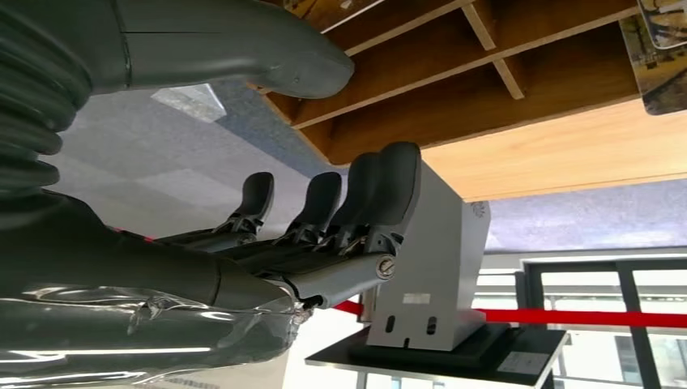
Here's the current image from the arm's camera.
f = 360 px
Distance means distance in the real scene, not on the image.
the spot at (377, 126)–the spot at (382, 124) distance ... 0.4 cm
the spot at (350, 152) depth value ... 24.0 cm
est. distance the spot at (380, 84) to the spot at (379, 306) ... 78.4 cm
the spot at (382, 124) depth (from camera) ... 23.3 cm
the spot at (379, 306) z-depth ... 90.5 cm
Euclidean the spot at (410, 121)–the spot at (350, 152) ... 4.4 cm
